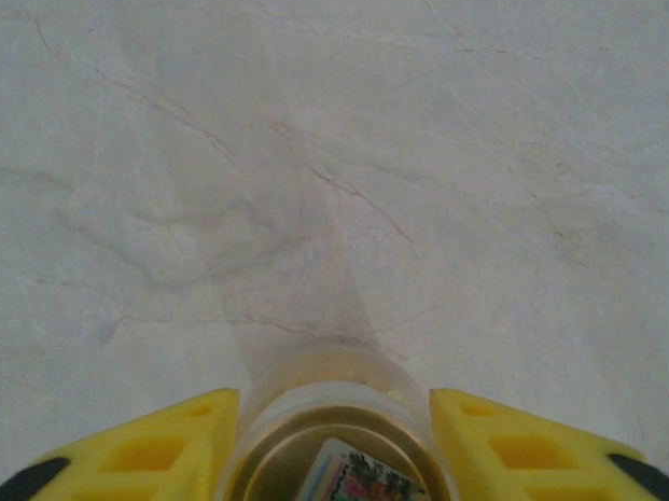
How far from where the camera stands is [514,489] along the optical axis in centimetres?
5.4

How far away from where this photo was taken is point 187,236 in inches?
6.62

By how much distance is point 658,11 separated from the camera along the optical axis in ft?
0.61

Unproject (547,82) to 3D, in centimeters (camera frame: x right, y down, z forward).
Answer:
(9.2, -7.2, 18.1)

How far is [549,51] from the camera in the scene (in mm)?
183

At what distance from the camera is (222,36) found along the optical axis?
0.18 metres

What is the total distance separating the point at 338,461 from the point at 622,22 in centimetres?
21.9

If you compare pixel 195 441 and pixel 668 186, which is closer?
pixel 195 441

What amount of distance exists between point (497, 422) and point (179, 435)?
2.06 inches

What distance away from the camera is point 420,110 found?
178 millimetres

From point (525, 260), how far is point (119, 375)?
165 mm

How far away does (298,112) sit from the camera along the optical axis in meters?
0.18

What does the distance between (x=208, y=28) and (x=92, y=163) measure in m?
0.08

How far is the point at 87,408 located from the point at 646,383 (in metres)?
0.22

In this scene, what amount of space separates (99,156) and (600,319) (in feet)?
0.70

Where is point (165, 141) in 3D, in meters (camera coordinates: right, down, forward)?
(-0.070, -0.045, 0.174)

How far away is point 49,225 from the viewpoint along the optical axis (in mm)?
168

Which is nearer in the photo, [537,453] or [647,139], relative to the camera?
[537,453]

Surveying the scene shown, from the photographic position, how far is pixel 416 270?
0.17 metres

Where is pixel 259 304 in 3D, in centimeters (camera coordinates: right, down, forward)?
(-2.9, 2.1, 16.5)
